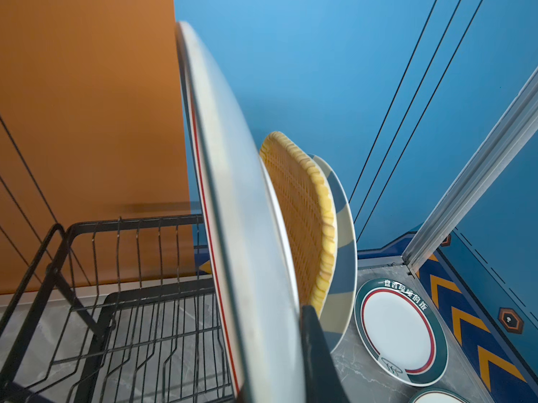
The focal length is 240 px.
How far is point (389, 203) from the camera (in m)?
0.569
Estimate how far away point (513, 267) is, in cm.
48.6
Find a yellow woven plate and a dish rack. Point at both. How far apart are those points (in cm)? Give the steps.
Yellow woven plate: pixel (300, 184), depth ≈ 21.2 cm
Dish rack: pixel (127, 364), depth ≈ 40.1 cm
Offset across the image ≈ 39.6 cm
Depth offset = 40.1 - 21.2 = 18.9 cm
Total distance = √(offset across the image² + depth offset²) = √(39.6² + 18.9²) = 43.9 cm
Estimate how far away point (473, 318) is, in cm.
56.0
